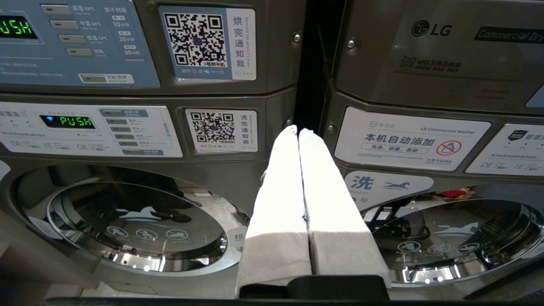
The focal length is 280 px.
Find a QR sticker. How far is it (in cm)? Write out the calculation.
Pixel: (221, 130)
Edge pixels: (190, 131), (257, 130)
Size in pixels = sqrt((257 - 190)^2 + (131 - 130)^2) = 67 px
Real size ≈ 10.0 cm
Depth = focal length * real size / size in pixels = 280 * 10.0 / 67 = 41.8 cm
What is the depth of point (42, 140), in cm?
43.0
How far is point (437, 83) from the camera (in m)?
0.327
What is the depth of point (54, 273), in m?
1.010
